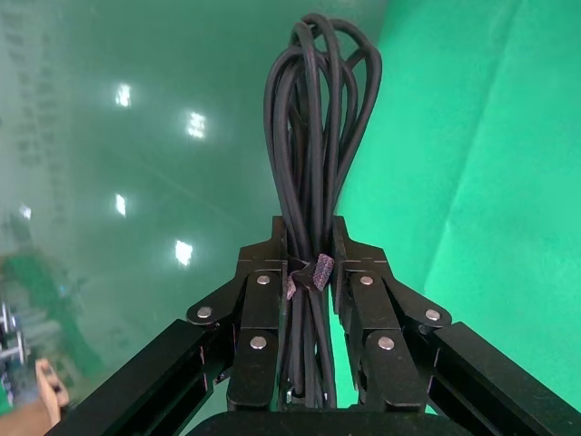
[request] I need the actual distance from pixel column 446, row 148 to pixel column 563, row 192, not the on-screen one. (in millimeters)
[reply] Close to 94 millimeters.
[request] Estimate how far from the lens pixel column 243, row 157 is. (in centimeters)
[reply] It's 50.2 centimeters away.
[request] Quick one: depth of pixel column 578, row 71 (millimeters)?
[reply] 278 millimeters.
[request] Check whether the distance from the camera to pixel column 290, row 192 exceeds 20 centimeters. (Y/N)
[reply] N.
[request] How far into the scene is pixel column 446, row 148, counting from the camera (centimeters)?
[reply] It's roughly 34.6 centimeters from the lens.
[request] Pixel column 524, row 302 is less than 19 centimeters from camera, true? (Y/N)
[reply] N.
